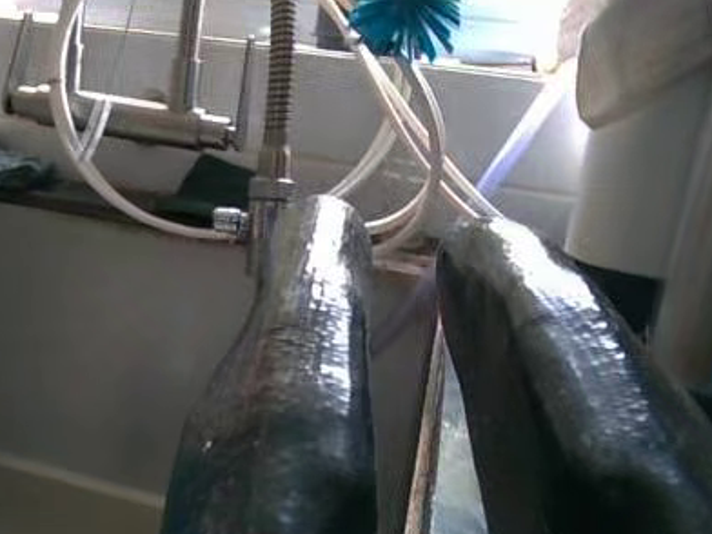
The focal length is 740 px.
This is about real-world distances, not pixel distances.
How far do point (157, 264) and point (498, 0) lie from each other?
0.324 m

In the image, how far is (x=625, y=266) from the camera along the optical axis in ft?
1.282

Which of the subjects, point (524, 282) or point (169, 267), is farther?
point (169, 267)

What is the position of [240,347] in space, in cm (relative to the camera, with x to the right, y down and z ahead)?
(-1.1, 0.7, 6.7)

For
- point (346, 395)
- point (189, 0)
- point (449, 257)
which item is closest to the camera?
point (346, 395)

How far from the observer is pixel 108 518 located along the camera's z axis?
547 millimetres

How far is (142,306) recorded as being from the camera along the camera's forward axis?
0.527 meters

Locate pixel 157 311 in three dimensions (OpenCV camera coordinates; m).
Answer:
(-0.147, 0.032, 0.526)

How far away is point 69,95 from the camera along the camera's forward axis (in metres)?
0.512

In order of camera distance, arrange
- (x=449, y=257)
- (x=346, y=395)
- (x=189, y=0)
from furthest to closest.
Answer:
(x=189, y=0) > (x=449, y=257) > (x=346, y=395)

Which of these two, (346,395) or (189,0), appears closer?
(346,395)

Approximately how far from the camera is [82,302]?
1.757 feet

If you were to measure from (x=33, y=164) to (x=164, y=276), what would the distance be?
0.464ft

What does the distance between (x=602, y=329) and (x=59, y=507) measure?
0.573m

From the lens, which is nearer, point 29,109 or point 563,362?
point 563,362

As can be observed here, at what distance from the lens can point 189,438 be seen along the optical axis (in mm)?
62

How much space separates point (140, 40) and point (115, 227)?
14.8cm

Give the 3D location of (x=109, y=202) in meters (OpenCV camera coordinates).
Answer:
(-0.172, -0.045, 0.492)

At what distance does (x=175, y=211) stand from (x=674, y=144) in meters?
0.316

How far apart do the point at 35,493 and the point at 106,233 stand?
21.9 cm

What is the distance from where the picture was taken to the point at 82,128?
51.7cm

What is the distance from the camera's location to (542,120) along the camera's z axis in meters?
0.481

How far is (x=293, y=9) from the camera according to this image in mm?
372
